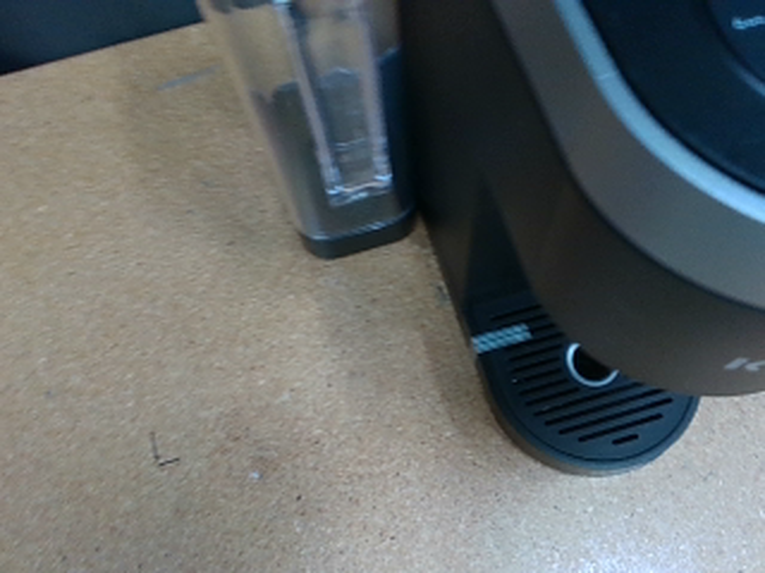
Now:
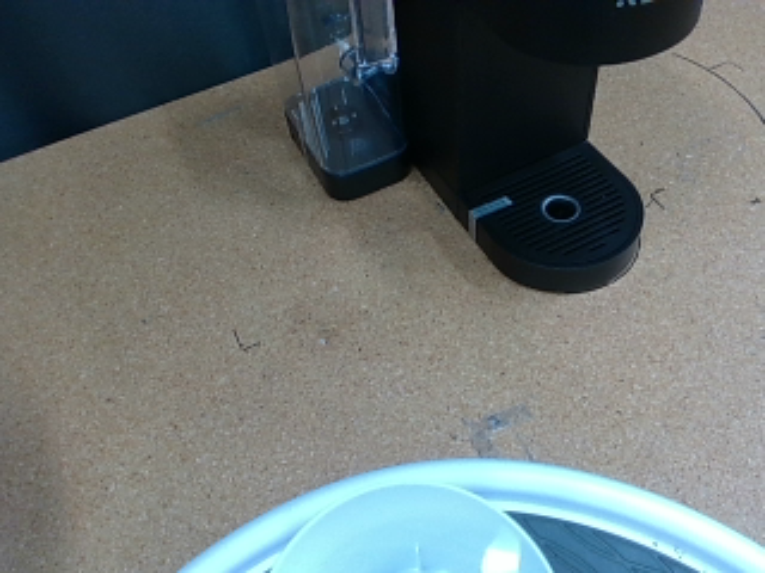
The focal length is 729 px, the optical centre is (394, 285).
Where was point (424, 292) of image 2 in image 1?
[394, 427]
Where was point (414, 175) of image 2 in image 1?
[419, 235]
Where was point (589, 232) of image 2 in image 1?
[620, 408]
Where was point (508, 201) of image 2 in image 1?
[524, 333]
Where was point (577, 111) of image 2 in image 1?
hidden
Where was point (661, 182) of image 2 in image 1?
hidden
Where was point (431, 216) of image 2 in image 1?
[428, 306]
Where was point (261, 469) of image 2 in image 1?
out of view
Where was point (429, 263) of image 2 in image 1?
[409, 383]
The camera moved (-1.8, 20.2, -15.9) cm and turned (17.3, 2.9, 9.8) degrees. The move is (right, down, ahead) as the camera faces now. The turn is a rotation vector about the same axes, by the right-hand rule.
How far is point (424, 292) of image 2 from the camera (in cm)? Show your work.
Same point in image 1: (394, 427)
Lens distortion: small
With the camera's turn undone = (394, 427) rotated by (-17.3, -2.9, -9.8) degrees = (402, 678)
Shift in y = 678 - 292 = 386 px
Pixels from centre = 678 - 285 = 393 px
Depth = (focal length * move down - pixels from centre * move ahead) / shift = (729 * 20.2 - 393 * (-15.9)) / 386 = (14725.8 - (-6248.7)) / 386 = 20974.5 / 386 = 54.3 cm
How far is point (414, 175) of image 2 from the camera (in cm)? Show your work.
Same point in image 1: (419, 235)
Lens distortion: small
With the camera's turn undone = (419, 235) rotated by (-17.3, -2.9, -9.8) degrees = (392, 457)
Shift in y = 457 - 175 = 282 px
Pixels from centre = 457 - 285 = 172 px
Depth = (focal length * move down - pixels from centre * move ahead) / shift = (729 * 20.2 - 172 * (-15.9)) / 282 = (14725.8 - (-2734.8)) / 282 = 17460.6 / 282 = 61.9 cm
